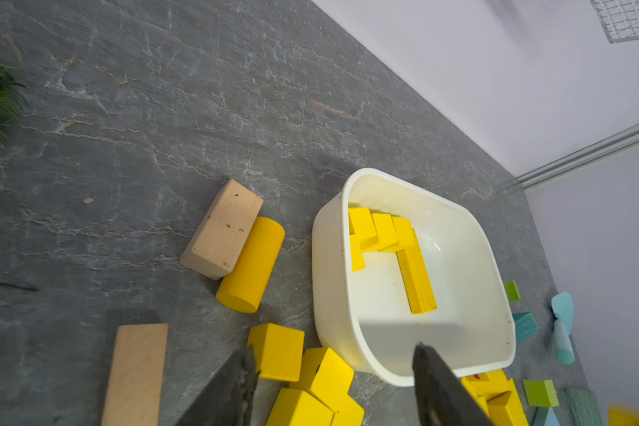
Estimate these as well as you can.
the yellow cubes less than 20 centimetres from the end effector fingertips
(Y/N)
Y

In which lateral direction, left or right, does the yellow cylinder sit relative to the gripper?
Left

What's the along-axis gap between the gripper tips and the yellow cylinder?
10.1 centimetres

